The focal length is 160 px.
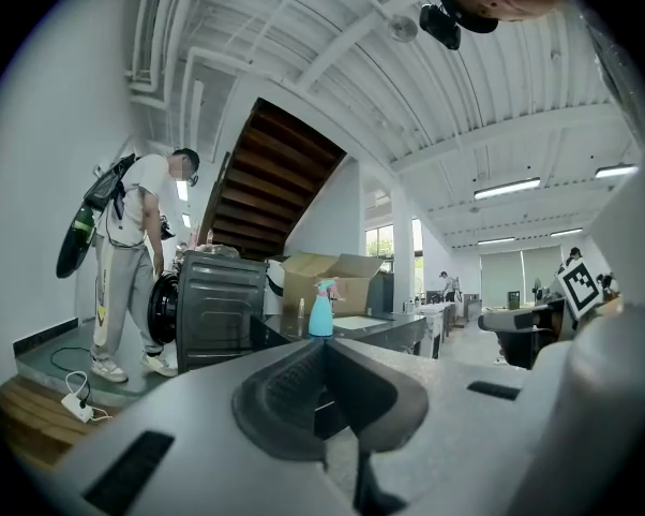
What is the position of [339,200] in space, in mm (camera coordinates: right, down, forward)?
(216, -754, 2031)

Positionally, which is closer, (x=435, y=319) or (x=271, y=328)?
(x=271, y=328)

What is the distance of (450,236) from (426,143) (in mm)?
3909

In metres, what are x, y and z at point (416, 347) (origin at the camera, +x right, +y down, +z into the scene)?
(0.636, 0.599, 0.919)

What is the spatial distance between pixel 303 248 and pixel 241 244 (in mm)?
1032

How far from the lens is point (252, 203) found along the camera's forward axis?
6.766 ft

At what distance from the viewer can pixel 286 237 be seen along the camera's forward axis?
2695 millimetres

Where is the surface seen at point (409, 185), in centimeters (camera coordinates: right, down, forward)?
(148.3, -124.4, 243.3)

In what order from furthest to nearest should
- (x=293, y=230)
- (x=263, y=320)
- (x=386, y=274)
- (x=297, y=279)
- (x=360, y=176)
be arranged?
(x=293, y=230) → (x=386, y=274) → (x=360, y=176) → (x=297, y=279) → (x=263, y=320)

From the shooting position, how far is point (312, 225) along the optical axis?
238.0 cm

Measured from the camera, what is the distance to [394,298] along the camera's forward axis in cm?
205.5

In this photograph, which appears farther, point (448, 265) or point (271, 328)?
point (448, 265)

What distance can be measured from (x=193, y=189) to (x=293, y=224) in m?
2.18

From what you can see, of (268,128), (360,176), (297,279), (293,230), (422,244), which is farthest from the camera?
(422,244)

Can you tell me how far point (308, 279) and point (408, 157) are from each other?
2.18 meters

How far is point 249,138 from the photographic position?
4.749ft

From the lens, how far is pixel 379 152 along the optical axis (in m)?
1.85

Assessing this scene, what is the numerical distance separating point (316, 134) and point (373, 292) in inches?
79.78

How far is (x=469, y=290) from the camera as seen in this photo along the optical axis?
439.1cm

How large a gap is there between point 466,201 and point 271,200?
3748 mm

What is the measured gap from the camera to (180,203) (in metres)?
2.84

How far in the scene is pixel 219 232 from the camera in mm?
2240
